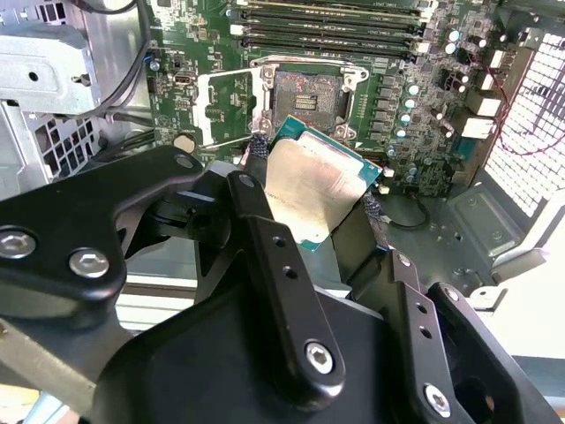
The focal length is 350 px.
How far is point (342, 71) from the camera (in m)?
0.299
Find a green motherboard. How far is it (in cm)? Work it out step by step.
Position in the image: (373, 72)
Edges: (150, 98), (465, 98)
Size in the image = 465 - 150 = 315 px
Actual size: about 28.5 cm
Distance from the camera = focal length * actual size / size in the image = 350 * 28.5 / 315 = 31.7 cm
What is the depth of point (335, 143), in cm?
13.9
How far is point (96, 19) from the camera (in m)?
0.295
